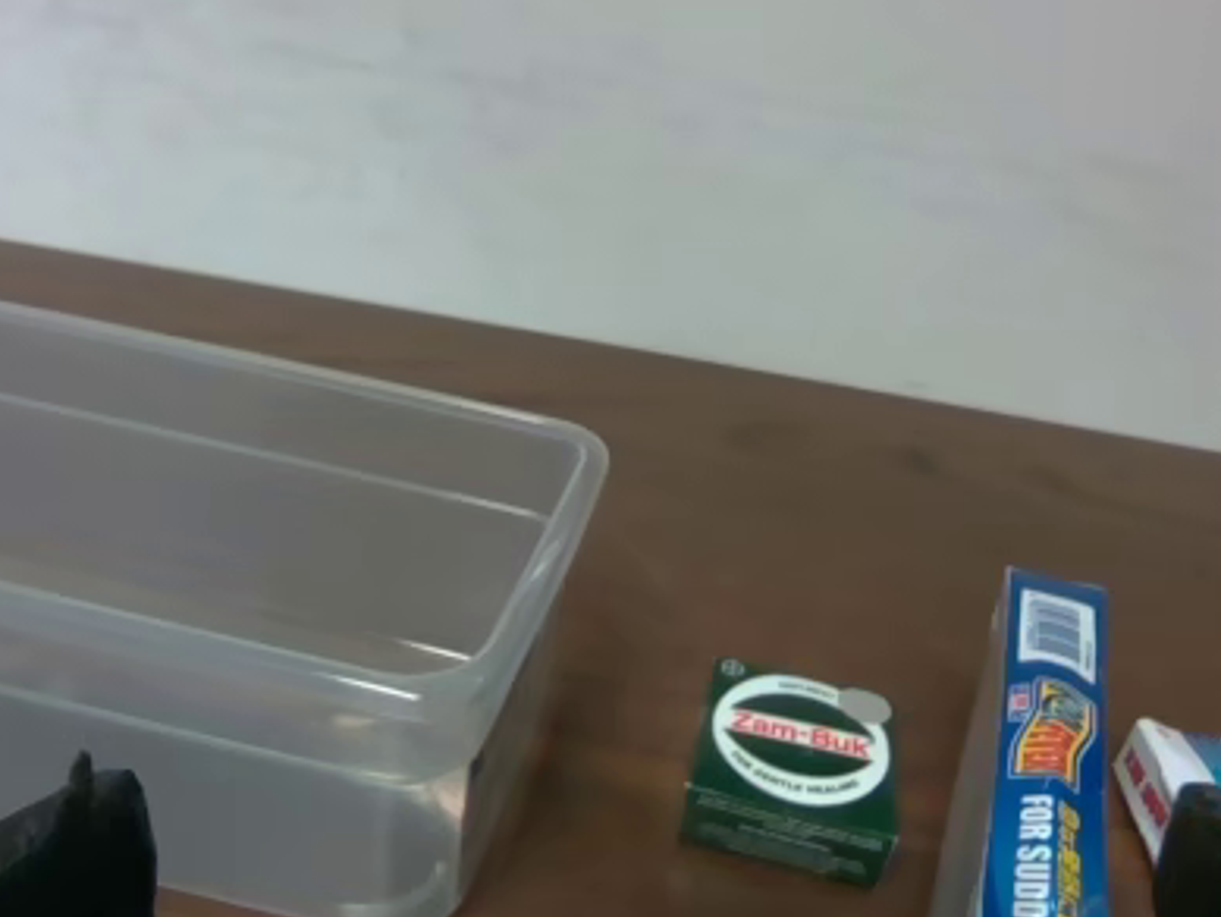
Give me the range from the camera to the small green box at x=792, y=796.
Roughly 29.6 cm.
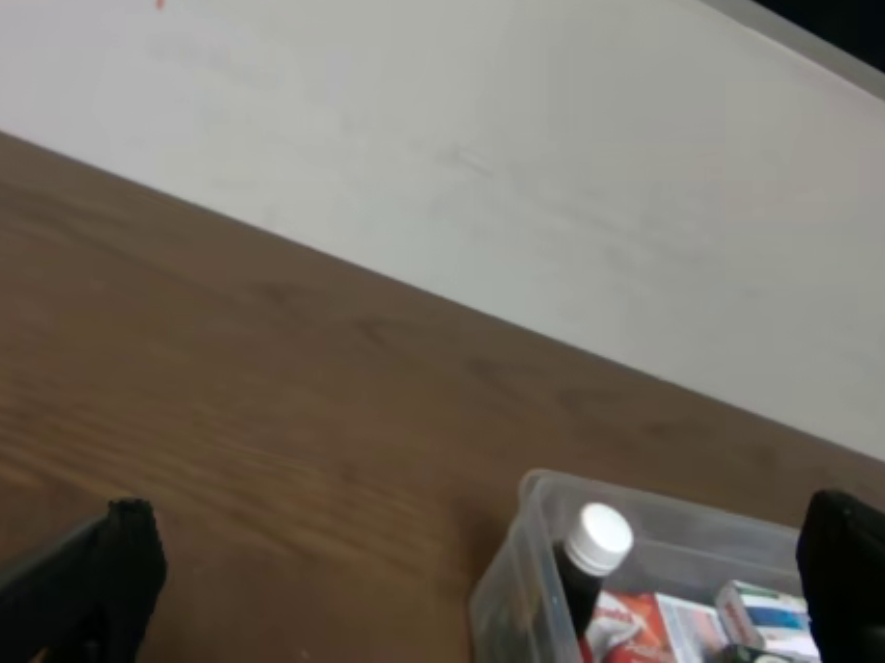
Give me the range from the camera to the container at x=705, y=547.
Roughly 43.4 cm.
